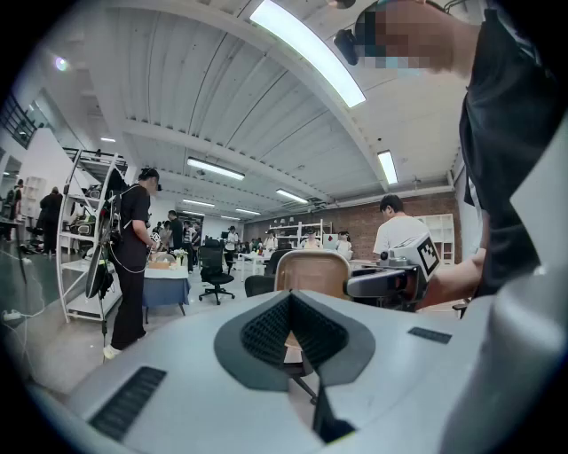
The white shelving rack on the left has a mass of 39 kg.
Estimate depth: point (301, 276). (in cm) Roughly is fine.
Answer:
21
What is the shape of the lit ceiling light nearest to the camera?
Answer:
A long, narrow rectangle.
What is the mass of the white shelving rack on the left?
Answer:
The mass of the white shelving rack is 39 kg.
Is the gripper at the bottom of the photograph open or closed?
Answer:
The gripper appears to be closed, as the tips of its two jaws meet.
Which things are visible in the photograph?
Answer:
The photograph shows a gripper, several people, chairs, tables, white shelving, a brick wall and ceiling lights.
Please verify whether the lens is less than 40cm from the spot seen at (311, 274). (Y/N)
Answer:
Y
